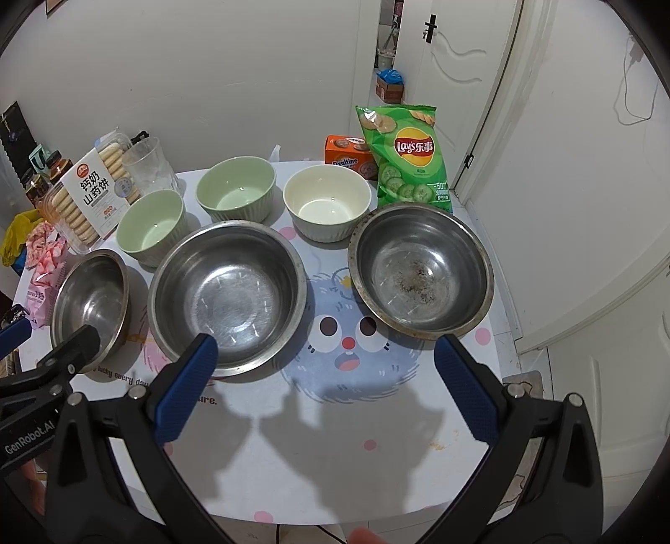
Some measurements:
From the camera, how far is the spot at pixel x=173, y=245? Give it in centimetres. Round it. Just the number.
31

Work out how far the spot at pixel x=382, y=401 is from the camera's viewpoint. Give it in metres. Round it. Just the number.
0.25

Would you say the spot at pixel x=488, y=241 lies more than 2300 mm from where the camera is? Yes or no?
no

